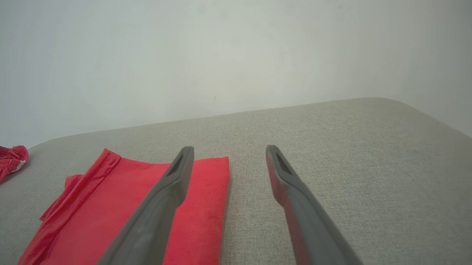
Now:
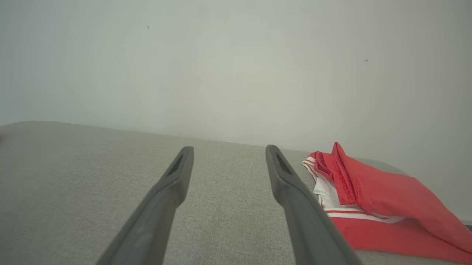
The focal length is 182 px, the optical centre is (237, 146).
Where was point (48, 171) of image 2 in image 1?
[82, 166]
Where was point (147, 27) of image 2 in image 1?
[128, 29]
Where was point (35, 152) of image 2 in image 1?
[64, 158]
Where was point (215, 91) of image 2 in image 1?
[205, 73]
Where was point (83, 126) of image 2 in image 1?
[96, 132]
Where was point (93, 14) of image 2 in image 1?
[76, 30]
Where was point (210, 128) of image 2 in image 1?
[208, 110]
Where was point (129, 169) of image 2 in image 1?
[149, 149]
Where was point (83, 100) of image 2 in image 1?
[88, 114]
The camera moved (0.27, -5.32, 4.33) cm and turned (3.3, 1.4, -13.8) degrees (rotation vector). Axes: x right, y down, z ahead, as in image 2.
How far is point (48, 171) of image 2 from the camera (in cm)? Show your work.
In image 1: (82, 166)
Lens distortion: too large to triangulate
Estimated depth ≈ 27.0 cm
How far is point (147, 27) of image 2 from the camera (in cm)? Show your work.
In image 1: (128, 29)
Lens distortion: small
With the camera's turn undone = (128, 29) rotated by (-3.3, -1.4, 13.8) degrees = (155, 20)
Disparity in x = 155 − 147 = 8 px, too small to triangulate
Estimated depth ≈ 48.9 cm
